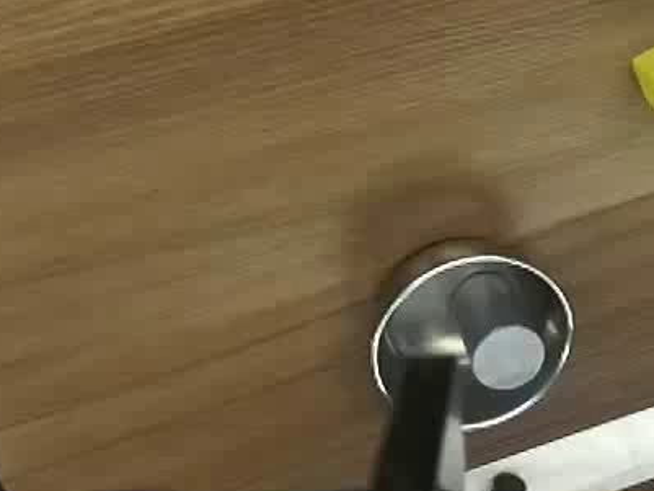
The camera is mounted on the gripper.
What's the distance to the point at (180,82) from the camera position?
64.4 cm
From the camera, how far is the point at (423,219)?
70.2 cm
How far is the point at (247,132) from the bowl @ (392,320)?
14.4 cm
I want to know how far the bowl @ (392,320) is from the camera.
71.9 cm
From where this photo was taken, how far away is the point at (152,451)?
75.6 cm
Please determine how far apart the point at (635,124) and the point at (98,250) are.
31.0 cm
